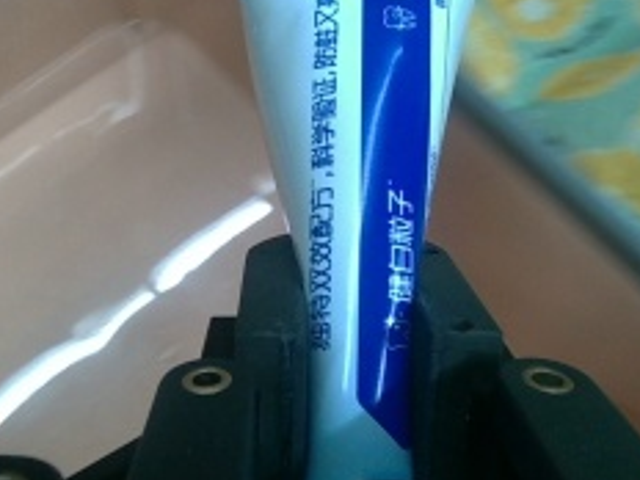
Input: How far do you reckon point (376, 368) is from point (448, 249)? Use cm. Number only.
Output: 12.3
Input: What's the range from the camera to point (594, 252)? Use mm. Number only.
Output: 151
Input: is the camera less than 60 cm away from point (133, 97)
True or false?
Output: true
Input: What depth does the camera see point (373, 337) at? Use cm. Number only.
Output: 8.5
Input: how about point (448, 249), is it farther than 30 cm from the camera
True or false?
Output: false
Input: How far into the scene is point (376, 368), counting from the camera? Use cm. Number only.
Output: 8.4
